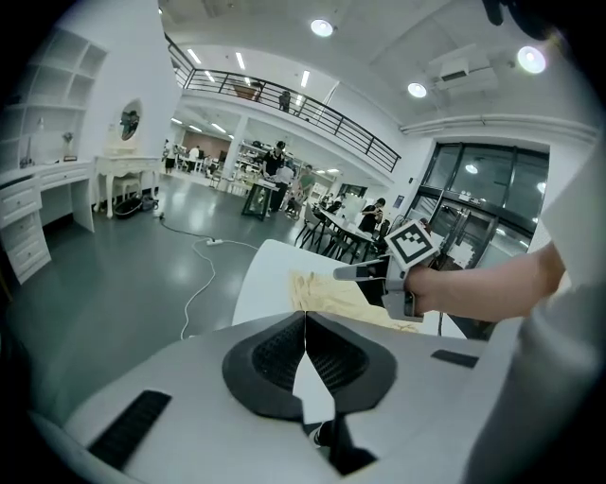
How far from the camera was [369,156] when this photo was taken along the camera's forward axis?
4424mm

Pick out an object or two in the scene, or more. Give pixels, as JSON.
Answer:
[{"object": "pants", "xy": [322, 292]}]

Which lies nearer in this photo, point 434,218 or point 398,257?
point 398,257

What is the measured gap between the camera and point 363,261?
7.092 feet

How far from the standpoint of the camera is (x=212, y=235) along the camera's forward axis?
1785 millimetres

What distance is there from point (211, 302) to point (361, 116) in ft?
20.54

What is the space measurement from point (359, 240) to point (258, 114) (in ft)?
14.69

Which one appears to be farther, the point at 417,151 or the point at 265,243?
the point at 417,151

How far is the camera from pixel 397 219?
4.20m

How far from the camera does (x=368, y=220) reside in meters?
3.20

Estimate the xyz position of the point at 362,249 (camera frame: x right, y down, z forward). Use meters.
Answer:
(1.867, 0.234, 4.462)

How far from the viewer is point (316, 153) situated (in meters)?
4.99

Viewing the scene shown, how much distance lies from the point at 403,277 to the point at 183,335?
1.16 m

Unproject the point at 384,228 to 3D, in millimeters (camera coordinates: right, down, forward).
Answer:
(2347, -401, 3866)

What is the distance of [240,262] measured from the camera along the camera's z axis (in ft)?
5.25

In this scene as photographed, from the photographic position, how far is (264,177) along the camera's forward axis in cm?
298.3

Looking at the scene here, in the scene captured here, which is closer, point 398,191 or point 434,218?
point 434,218

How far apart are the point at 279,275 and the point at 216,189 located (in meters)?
4.74
